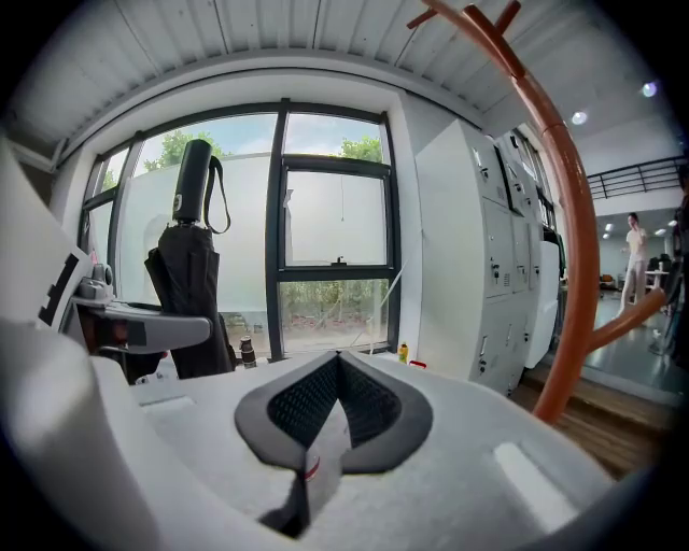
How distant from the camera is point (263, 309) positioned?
1.078 metres

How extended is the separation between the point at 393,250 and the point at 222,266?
4.177 feet

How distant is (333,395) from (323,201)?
119.9 cm

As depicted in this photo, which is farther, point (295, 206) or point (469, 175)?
point (295, 206)

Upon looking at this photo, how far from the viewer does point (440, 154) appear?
0.703m

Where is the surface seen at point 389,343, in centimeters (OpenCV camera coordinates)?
(39.8, 59.9, 128.0)

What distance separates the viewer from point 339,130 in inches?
45.40

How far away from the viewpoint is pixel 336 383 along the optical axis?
0.101 metres

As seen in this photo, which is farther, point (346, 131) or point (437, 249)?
point (346, 131)

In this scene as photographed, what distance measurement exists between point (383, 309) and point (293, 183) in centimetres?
121.2

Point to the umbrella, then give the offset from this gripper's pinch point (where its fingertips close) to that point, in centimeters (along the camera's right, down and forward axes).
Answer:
(190, 290), offset (-13.9, -3.6, 1.6)

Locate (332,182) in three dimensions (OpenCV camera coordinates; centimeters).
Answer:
(-7.3, -67.8, 112.7)

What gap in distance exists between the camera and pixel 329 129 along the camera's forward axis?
3.715ft

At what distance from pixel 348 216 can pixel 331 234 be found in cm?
18.6

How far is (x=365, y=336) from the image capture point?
1.302 meters

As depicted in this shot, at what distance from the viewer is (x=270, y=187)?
0.995m

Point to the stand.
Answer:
(582,238)

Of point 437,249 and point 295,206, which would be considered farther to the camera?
point 295,206

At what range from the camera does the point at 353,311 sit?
1.255 m
